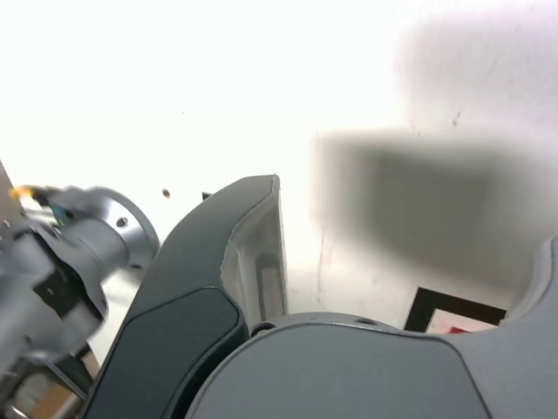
farther target (point [118, 260], point [327, 92]): point [118, 260]
nearer item, point [397, 242] vs point [18, 80]: point [397, 242]
depth to point [196, 280]: 8 cm
point [316, 29] camera distance: 20 cm
point [467, 165] z-depth: 21 cm
line length point [316, 29] to point [196, 280]: 18 cm
